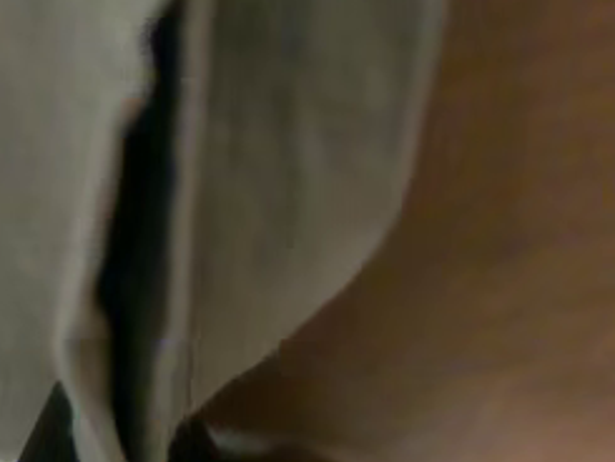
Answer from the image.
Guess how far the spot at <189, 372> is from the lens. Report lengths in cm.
9.6 centimetres
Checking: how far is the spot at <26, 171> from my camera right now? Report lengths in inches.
3.4 inches
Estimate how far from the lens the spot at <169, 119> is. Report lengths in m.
0.087 metres
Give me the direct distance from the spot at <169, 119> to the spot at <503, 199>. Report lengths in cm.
4.0 centimetres
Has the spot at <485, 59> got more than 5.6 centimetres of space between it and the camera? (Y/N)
Y
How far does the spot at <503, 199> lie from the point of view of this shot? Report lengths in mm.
101 millimetres
